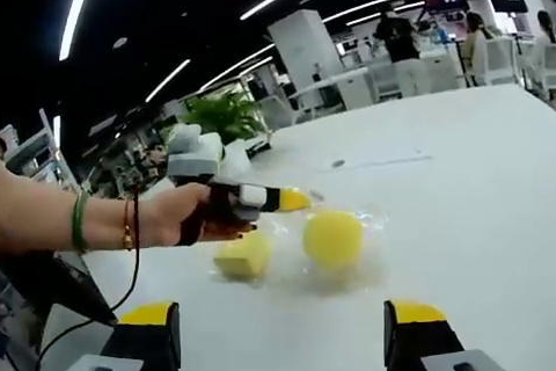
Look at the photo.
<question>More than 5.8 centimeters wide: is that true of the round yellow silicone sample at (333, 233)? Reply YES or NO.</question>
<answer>YES</answer>
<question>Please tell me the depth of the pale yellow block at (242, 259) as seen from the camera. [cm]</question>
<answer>37.9 centimeters</answer>
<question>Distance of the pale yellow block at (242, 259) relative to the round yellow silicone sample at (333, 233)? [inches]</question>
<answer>6.2 inches</answer>
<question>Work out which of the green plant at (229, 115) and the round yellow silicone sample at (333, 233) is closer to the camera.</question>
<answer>the round yellow silicone sample</answer>
